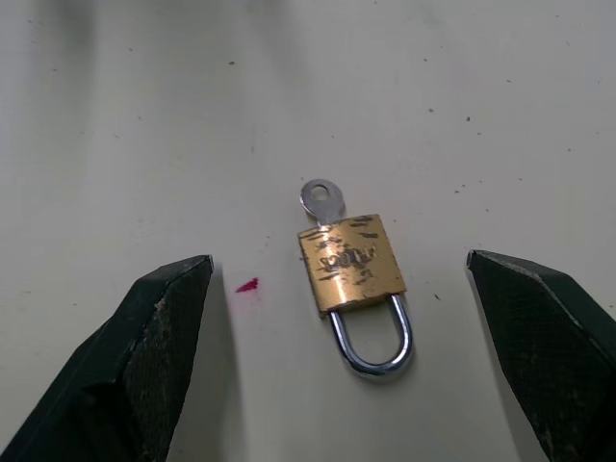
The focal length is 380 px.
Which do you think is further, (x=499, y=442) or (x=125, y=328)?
(x=499, y=442)

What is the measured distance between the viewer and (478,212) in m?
0.12

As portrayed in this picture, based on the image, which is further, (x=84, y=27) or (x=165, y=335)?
(x=84, y=27)

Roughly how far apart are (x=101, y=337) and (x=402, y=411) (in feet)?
0.23

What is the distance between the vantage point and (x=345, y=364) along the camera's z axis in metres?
0.10

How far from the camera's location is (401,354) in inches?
3.74

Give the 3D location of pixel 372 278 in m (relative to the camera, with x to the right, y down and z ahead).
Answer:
(0.018, 0.012, 0.097)

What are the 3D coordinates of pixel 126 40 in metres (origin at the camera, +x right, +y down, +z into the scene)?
(-0.068, -0.073, 0.144)

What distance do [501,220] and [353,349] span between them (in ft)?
0.20

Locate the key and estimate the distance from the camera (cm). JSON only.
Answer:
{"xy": [321, 202], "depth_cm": 11.3}

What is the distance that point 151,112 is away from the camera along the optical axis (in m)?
0.13

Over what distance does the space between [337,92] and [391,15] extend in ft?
0.16

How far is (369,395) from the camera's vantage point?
0.09 metres

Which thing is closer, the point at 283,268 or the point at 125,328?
the point at 125,328

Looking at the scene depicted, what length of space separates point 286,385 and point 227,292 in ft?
0.10

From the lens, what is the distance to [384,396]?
0.307 ft

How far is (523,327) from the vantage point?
0.254 ft

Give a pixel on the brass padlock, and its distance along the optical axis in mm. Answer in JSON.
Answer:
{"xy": [352, 263], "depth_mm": 99}

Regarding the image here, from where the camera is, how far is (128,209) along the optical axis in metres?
0.11
